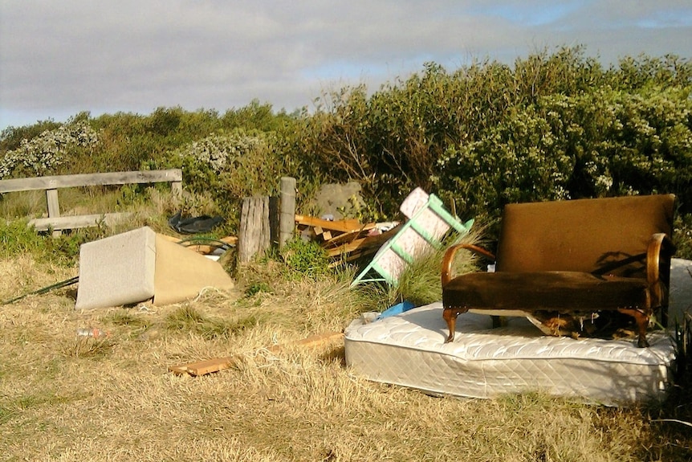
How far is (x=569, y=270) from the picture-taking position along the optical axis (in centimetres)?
530

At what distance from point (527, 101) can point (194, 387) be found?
5.70 m

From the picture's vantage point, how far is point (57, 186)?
1109 cm

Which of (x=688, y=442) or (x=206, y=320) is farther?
(x=206, y=320)

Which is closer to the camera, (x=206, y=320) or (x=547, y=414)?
(x=547, y=414)

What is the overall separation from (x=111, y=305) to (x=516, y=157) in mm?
4563

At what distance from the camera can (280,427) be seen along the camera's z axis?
447 centimetres

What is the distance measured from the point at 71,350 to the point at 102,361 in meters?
0.37

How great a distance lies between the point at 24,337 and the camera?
682 cm

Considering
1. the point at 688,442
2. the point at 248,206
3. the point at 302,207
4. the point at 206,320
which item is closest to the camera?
the point at 688,442

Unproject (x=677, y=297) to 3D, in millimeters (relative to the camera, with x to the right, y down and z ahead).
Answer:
(2468, 497, 5500)

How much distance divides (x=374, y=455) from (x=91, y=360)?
10.2ft

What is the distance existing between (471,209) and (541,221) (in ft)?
8.28

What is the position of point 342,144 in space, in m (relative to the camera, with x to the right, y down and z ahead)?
(-0.05, -1.25, 10.61)

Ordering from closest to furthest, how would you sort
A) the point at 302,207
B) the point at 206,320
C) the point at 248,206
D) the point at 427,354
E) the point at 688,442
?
the point at 688,442 < the point at 427,354 < the point at 206,320 < the point at 248,206 < the point at 302,207

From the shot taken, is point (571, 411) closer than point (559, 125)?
Yes

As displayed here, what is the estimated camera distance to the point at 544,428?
406 centimetres

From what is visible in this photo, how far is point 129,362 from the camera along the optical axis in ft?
19.8

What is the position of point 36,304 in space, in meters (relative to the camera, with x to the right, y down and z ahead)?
(-3.40, 0.80, 8.12)

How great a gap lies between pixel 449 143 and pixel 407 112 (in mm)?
748

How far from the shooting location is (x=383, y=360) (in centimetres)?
504

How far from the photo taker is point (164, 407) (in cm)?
487

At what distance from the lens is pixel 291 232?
8445 mm
